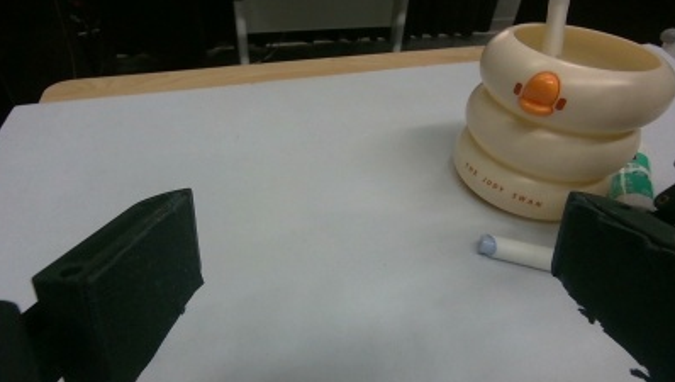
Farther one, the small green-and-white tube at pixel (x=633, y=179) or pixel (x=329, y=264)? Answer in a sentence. Between the small green-and-white tube at pixel (x=633, y=179) and pixel (x=329, y=264), the greater distance from the camera belongs to the small green-and-white tube at pixel (x=633, y=179).
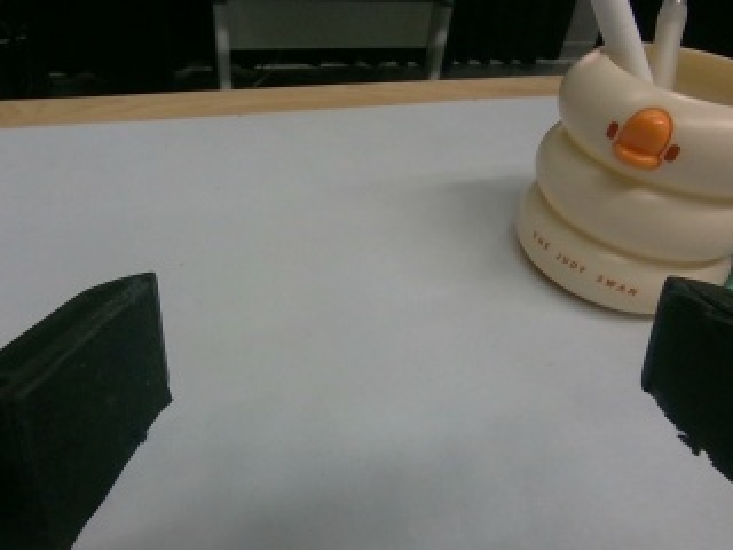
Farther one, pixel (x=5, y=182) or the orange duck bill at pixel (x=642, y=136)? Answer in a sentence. Between pixel (x=5, y=182) and the orange duck bill at pixel (x=642, y=136), the greater distance from the camera belongs to pixel (x=5, y=182).
